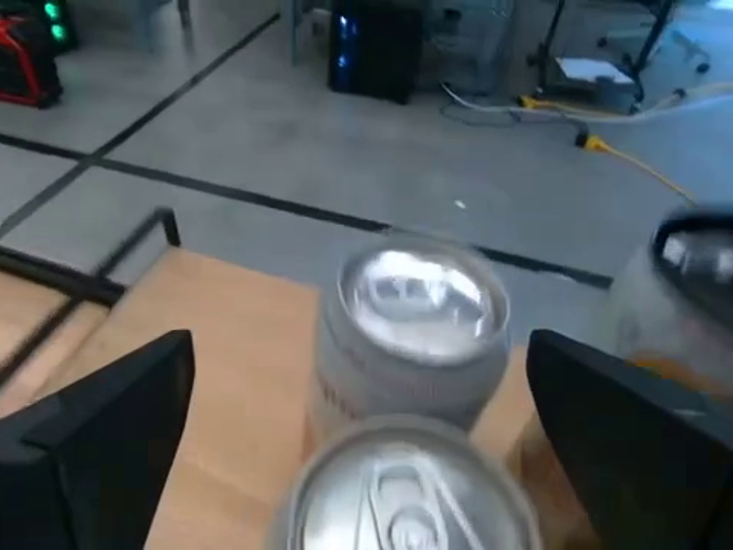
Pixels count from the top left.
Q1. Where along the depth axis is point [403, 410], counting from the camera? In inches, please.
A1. The depth is 5.9 in.

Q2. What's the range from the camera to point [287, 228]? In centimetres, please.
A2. 186.9 cm.

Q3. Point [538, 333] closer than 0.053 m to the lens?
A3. No.

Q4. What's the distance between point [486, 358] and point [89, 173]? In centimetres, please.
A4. Roughly 227.3 cm in a straight line.

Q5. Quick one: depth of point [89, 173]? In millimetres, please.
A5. It's roughly 2011 mm from the lens.

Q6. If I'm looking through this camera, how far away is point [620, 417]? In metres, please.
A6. 0.083 m, roughly.

